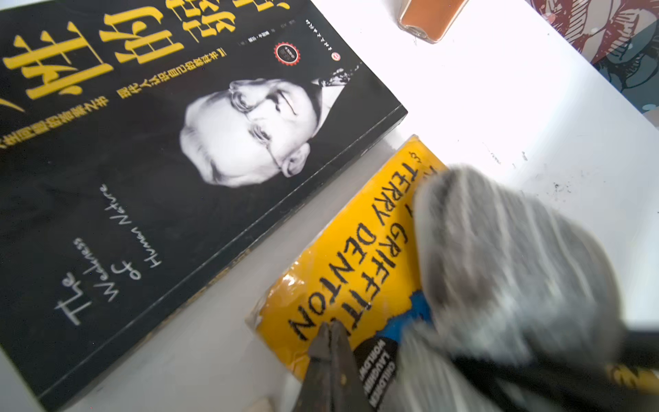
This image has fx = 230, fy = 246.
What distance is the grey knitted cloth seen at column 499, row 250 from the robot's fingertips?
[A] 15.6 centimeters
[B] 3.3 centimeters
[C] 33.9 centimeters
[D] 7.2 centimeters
[D]
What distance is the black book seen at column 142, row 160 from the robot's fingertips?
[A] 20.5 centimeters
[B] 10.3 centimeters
[B]
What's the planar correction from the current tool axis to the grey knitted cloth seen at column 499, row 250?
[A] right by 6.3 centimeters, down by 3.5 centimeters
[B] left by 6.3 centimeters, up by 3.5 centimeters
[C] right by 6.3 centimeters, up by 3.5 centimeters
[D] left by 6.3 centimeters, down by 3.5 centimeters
[C]
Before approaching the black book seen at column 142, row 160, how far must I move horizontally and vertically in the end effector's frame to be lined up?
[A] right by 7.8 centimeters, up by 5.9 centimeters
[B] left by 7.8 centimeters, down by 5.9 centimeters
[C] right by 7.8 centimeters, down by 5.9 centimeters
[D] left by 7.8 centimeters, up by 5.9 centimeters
[D]
